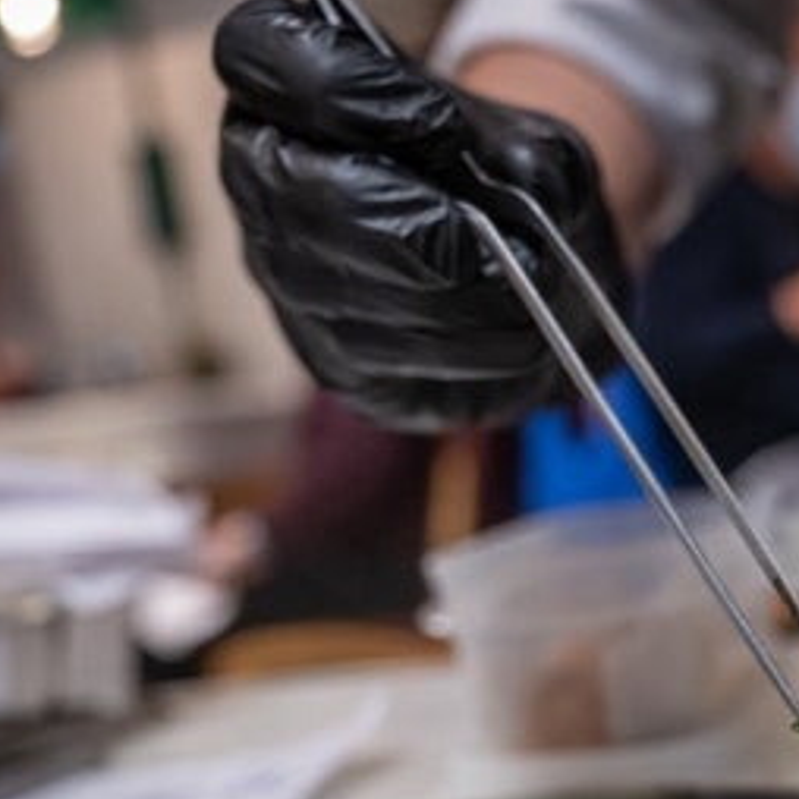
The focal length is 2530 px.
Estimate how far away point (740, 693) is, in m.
0.671
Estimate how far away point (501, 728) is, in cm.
63.1
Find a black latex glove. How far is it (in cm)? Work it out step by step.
Location: (401, 221)
Opposite edges: (228, 17), (552, 397)
Size in pixels = √((552 − 228)² + (397 − 17)²) = 499 px
Physical size ≈ 9.9 cm
Depth = focal length × physical size ÷ size in pixels = 2530 × 9.9 ÷ 499 = 50.2 cm
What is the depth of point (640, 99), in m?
0.729
